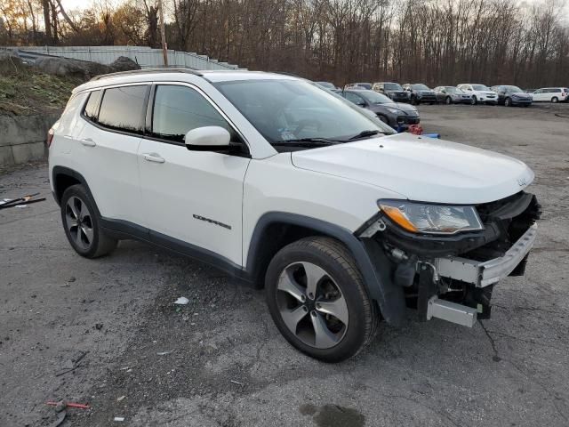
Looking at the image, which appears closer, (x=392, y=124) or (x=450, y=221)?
(x=450, y=221)

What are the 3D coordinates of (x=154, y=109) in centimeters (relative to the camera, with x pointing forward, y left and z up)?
(371, 105, 84)

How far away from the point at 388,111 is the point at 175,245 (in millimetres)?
13759

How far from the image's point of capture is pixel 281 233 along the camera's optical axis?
3072 mm

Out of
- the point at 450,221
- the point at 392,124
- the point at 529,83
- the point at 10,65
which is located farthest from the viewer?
the point at 529,83

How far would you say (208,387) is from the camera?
108 inches

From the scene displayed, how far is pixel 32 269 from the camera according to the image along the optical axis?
456 centimetres

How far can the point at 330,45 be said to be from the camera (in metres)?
60.8

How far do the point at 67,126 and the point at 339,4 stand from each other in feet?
205

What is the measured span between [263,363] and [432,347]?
1.15m

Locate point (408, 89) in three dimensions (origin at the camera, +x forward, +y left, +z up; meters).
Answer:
(40.25, -10.90, 10.90)

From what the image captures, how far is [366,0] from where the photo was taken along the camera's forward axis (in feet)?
204

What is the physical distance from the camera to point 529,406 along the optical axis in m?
2.53

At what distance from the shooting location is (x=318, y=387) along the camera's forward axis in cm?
271

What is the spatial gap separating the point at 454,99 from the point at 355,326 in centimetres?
4125

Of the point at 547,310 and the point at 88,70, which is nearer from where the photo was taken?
the point at 547,310

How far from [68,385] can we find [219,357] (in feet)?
3.01

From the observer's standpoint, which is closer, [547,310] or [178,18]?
[547,310]

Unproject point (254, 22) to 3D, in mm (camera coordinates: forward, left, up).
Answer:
(45500, 2958, 18938)

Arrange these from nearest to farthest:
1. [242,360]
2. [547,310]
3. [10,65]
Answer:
[242,360], [547,310], [10,65]

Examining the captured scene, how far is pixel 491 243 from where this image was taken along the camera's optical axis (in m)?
2.85

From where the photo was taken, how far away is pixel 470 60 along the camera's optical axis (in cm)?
6594

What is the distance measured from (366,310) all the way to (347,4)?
215ft
